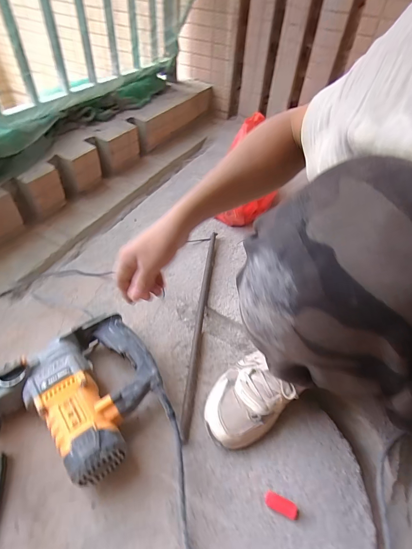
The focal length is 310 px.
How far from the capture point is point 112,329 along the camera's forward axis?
1.853ft

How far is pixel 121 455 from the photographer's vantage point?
1.481 feet

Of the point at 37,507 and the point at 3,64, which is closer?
the point at 37,507

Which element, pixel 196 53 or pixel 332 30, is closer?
pixel 332 30

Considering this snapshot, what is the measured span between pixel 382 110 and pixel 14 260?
79.3cm

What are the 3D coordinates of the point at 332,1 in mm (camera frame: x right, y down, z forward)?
(402, -870, 974)

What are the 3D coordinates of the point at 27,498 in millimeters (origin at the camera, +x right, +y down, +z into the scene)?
(-258, 324, 442)

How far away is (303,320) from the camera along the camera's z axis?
162 mm

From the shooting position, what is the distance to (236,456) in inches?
19.56

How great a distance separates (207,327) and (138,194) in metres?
0.546

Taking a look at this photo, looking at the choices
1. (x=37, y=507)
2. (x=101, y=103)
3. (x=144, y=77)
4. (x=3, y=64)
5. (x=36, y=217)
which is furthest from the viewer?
(x=3, y=64)

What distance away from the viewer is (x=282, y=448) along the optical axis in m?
0.508

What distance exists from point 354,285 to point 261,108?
1425 millimetres

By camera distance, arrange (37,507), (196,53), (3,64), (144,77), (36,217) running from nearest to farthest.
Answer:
(37,507), (36,217), (144,77), (196,53), (3,64)

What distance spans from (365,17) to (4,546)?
1.502 metres

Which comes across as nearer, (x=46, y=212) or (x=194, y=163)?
(x=46, y=212)

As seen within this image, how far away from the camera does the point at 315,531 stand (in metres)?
0.434

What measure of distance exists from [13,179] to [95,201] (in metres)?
0.222

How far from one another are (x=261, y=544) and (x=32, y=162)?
0.928 m

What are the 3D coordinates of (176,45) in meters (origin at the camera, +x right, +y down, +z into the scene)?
(-0.118, -0.906, 1.211)

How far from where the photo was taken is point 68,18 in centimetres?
131.3

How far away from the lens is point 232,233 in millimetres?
874

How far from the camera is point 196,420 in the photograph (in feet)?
1.741
